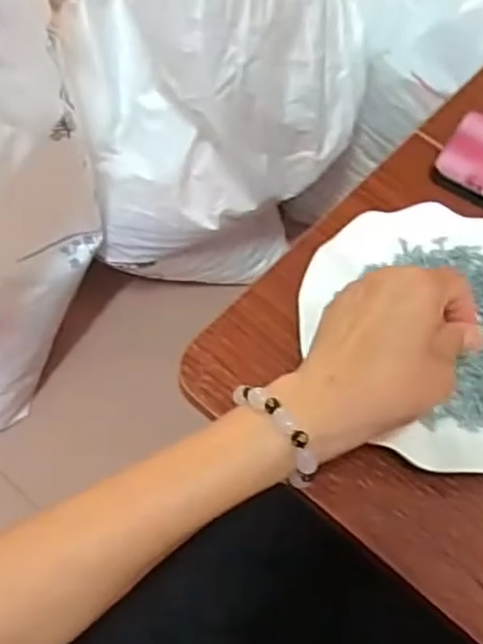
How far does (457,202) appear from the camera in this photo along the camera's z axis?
50.1 centimetres

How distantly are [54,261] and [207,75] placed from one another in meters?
0.28

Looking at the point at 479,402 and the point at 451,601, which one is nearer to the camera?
the point at 451,601

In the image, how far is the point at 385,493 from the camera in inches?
15.40

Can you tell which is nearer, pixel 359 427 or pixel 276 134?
pixel 359 427

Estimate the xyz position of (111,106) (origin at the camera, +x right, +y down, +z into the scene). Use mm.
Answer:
(-154, -249, 787)

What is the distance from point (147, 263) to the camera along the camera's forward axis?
91.3cm

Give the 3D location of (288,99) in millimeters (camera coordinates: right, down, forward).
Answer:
(49, -239, 743)

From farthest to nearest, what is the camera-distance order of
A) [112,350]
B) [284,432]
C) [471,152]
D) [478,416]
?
[112,350] → [471,152] → [478,416] → [284,432]

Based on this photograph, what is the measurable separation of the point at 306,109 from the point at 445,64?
0.596 ft

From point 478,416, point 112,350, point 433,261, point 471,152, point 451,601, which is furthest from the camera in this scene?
point 112,350

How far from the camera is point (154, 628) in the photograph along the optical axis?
398 mm

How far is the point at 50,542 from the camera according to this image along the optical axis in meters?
0.28

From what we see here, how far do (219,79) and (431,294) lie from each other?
43.2 centimetres

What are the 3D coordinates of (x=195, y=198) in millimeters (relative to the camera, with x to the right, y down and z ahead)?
(-58, -149, 817)

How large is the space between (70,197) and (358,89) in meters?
0.36

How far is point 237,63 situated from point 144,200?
0.20 m

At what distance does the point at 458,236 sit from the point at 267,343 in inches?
5.95

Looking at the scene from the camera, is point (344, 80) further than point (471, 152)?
Yes

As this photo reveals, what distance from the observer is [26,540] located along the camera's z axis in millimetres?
277

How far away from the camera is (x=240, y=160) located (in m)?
0.78

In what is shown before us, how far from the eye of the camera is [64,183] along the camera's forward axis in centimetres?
76.0

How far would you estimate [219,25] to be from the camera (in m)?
0.66
